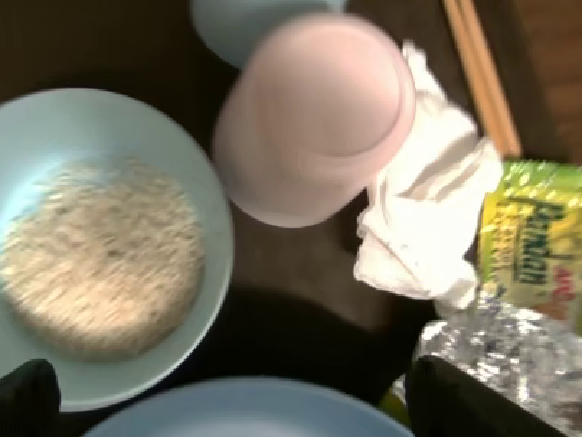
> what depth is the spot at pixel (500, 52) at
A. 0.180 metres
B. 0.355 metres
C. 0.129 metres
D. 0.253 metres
D
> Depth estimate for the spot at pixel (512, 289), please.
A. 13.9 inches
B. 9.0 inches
B
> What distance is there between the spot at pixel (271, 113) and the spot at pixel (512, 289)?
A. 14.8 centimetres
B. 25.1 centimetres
A
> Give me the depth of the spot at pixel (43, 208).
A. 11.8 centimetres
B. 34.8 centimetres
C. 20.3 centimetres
C
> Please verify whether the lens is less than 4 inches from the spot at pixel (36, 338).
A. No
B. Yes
A
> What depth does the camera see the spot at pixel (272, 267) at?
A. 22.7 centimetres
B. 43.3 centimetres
A
